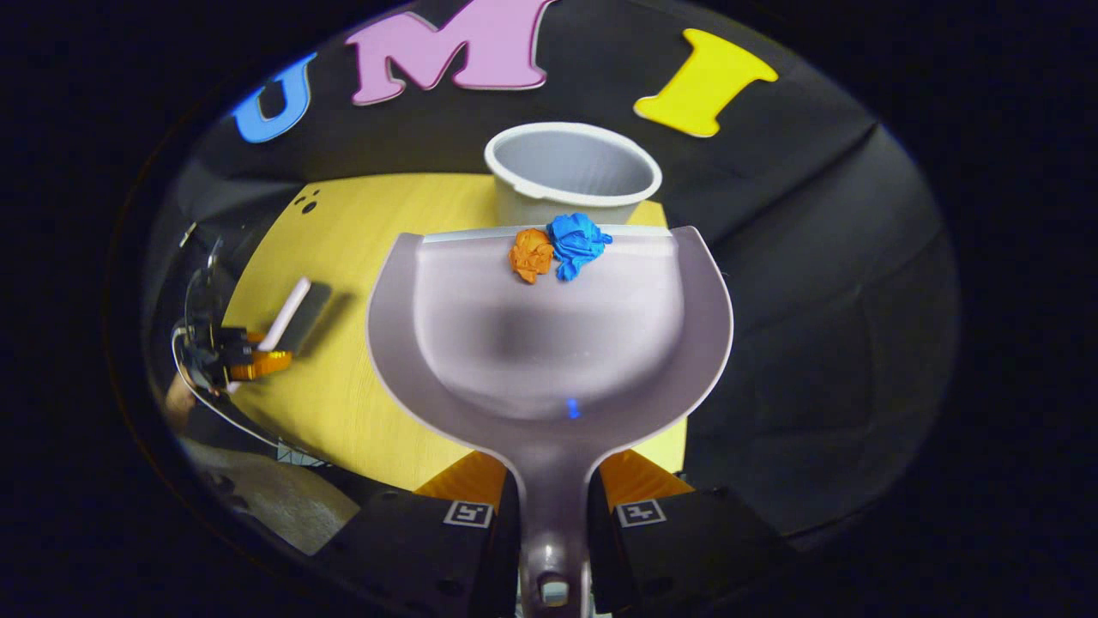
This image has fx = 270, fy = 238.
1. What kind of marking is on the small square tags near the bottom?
A black and white blocky pattern.
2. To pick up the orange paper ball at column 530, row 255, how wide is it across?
0.030 meters
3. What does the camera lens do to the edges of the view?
The wide-angle lens bends the scene and leaves dark, rounded borders around it.
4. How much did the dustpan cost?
Can't tell from the photo.
